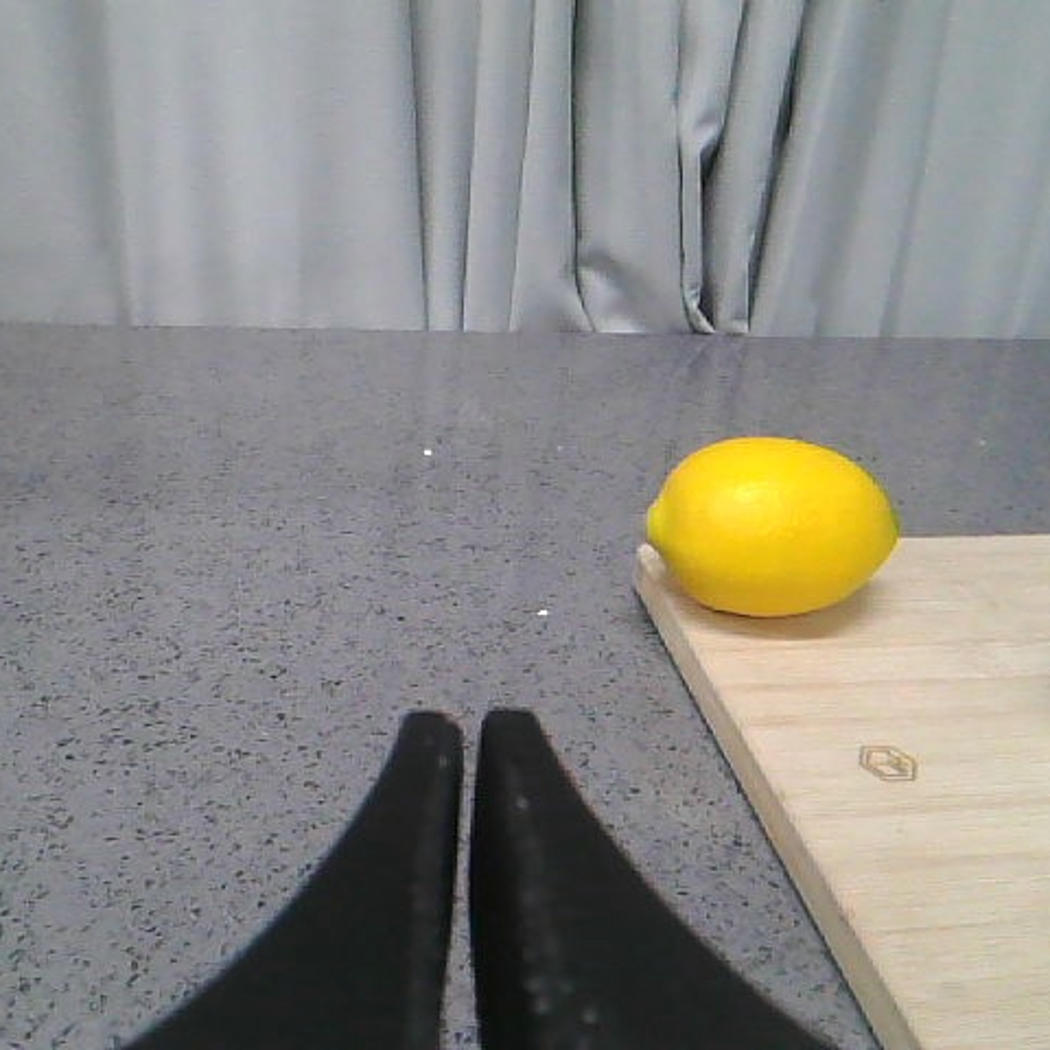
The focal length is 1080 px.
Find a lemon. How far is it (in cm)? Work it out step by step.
Location: (768, 526)
Edge pixels: (646, 527), (897, 527)
Size in pixels = 897 − 646 = 251 px
True size ≈ 8.7 cm
Distance = focal length × true size ÷ size in pixels = 1080 × 8.7 ÷ 251 = 37.4 cm
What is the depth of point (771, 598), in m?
0.371
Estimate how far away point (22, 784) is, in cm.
32.2
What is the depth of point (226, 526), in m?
0.472
